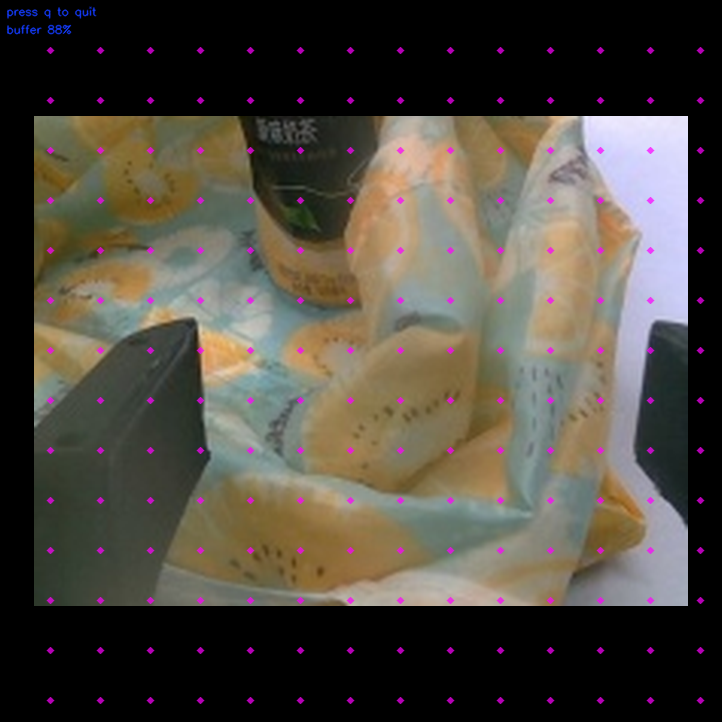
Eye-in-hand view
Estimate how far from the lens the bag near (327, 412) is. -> 10.1 centimeters
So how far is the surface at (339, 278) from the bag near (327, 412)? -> 13.0 centimeters
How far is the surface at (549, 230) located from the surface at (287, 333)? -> 13.0 centimeters
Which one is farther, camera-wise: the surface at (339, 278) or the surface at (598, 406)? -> the surface at (339, 278)
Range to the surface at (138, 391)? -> 7.9 centimeters
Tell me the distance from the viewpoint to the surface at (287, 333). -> 23.0 centimeters
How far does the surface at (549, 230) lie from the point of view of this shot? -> 11.6 centimeters
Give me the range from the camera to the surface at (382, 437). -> 9.9 centimeters
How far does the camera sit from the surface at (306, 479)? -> 9.6 centimeters
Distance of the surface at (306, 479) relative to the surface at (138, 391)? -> 2.8 centimeters
